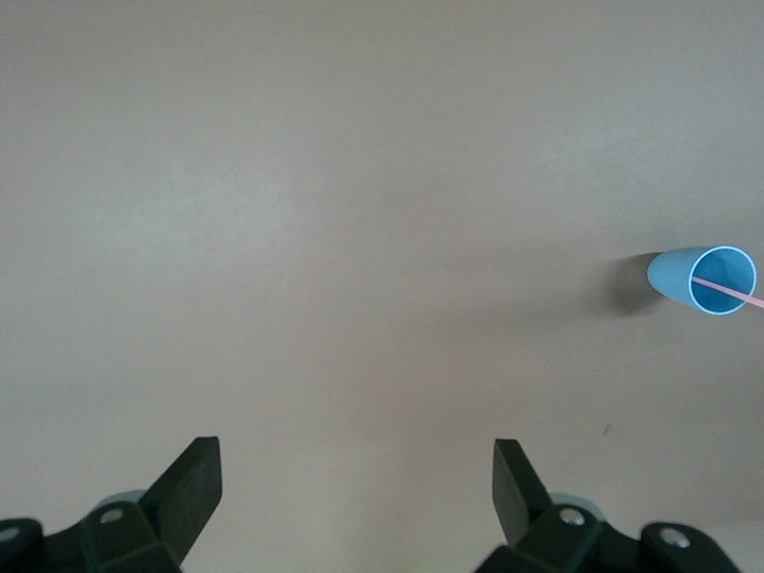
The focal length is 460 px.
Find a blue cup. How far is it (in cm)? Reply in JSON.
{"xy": [728, 267], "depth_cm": 53.3}
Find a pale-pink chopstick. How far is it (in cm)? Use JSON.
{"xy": [701, 281], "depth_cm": 54.7}
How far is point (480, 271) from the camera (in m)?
0.616
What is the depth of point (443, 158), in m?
0.595
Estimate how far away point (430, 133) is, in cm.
59.0
